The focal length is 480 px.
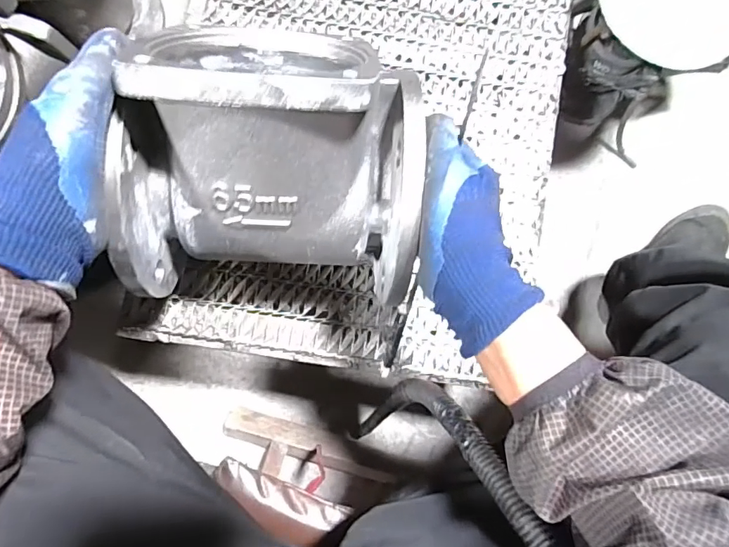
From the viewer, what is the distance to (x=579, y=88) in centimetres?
60.2

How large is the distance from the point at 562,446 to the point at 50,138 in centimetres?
29.7

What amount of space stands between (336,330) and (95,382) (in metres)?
0.207

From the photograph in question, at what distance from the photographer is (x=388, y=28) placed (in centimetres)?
48.7

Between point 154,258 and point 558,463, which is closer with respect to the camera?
point 558,463

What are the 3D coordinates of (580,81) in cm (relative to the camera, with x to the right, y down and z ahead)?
(26.8, -24.0, 59.3)

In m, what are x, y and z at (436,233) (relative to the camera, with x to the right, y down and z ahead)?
(0.042, -0.024, 0.279)

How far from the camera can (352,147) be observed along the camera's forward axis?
1.003 ft

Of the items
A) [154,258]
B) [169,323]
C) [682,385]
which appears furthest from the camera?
[169,323]

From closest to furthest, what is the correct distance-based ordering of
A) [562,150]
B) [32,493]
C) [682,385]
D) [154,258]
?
[682,385] → [32,493] → [154,258] → [562,150]

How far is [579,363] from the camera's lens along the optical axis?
0.261 meters

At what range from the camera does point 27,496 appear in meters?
0.261

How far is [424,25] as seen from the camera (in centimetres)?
49.1

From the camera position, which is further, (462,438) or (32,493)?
(462,438)

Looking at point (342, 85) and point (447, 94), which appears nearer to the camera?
point (342, 85)

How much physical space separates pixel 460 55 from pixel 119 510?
0.484 m

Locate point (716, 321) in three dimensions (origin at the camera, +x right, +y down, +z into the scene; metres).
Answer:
(0.223, 0.030, 0.309)

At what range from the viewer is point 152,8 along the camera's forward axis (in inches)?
25.45

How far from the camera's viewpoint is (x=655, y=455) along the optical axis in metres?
0.240

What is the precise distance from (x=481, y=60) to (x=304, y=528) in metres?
0.478

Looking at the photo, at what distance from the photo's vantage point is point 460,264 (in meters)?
0.273

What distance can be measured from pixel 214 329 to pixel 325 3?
346 mm

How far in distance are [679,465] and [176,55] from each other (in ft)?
1.255
